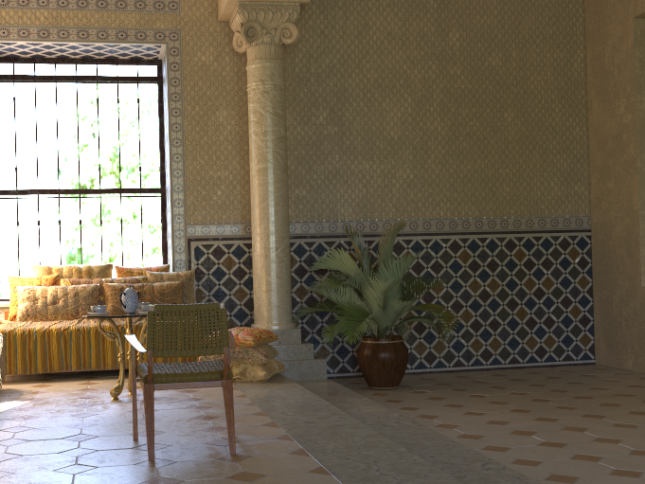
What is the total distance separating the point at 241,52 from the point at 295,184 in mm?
2220

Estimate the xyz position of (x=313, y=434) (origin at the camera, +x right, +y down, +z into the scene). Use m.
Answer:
(-0.08, 1.69, 7.33)

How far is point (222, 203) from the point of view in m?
13.1

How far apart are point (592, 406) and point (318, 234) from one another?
498 cm

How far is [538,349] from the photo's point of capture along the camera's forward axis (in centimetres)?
1441

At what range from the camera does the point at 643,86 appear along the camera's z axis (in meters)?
13.5

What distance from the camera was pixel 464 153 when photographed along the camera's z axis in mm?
14178

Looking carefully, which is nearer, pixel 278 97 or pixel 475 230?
pixel 278 97

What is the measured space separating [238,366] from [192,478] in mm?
4880

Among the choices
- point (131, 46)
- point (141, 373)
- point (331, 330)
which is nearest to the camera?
point (141, 373)

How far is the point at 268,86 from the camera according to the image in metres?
12.4

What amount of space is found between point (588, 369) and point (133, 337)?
361 inches

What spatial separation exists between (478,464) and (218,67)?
8.27 m

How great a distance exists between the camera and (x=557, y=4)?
14692 millimetres

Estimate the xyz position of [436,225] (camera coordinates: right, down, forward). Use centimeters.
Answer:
(186, -26, 1401)

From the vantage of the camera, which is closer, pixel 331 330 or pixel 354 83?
pixel 331 330

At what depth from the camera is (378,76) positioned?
545 inches

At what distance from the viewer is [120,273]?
12537 mm

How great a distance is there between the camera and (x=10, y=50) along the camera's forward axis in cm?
1292

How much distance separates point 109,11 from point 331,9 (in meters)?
3.55

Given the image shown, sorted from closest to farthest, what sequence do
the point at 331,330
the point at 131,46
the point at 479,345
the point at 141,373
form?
the point at 141,373 → the point at 331,330 → the point at 131,46 → the point at 479,345

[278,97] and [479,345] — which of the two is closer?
[278,97]

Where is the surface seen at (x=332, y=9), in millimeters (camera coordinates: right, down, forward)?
(160, -3748, 13683)
